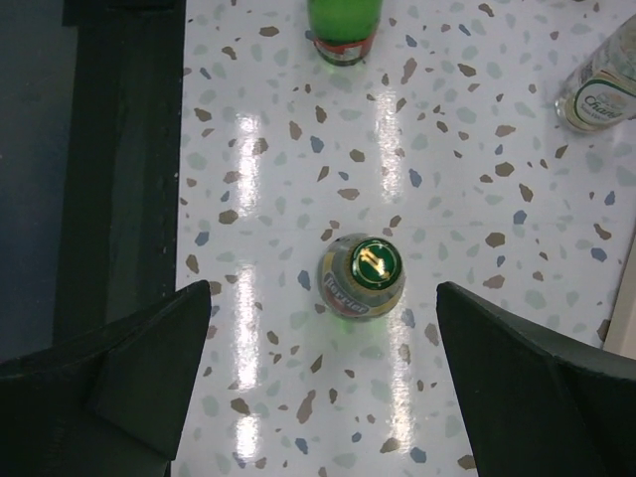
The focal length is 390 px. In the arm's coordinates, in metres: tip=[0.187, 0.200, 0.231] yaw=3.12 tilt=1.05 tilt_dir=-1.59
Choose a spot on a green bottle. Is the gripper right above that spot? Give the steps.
Green bottle: at (343, 25)
Spot straight below the gripper: (326, 305)
Gap right in the image ≈ 0.015 m
Gap up in the image ≈ 0.240 m
Image right, in the arm's axes = (cos(yaw), sin(yaw)) = (cos(3.12), sin(3.12)) = (-1.000, 0.022)
Image up, in the arm's axes = (-sin(yaw), cos(yaw)) = (-0.022, -1.000)
Move = gap right * image right + gap up * image up = 0.015 * (-1.000, 0.022) + 0.240 * (-0.022, -1.000) = (-0.020, -0.240) m
Target = tip + move = (0.187, 0.200) + (-0.020, -0.240) = (0.167, -0.040) m
Length of the move = sqrt((-0.020)^2 + (-0.240)^2) = 0.241 m
Lined up (within 0.02 m)? 0.241 >= 0.02, so no
